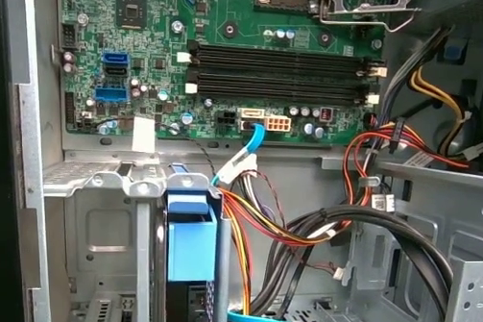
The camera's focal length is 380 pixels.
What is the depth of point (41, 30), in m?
0.224
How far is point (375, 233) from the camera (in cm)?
28.8
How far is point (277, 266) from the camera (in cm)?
28.0
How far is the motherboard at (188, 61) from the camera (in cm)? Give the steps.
Real size ≈ 23.7 cm
Edge pixels: (60, 61), (379, 61)
Apparent size = 379 − 60 = 319 px
Depth = focal length × real size ÷ apparent size = 380 × 23.7 ÷ 319 = 28.2 cm
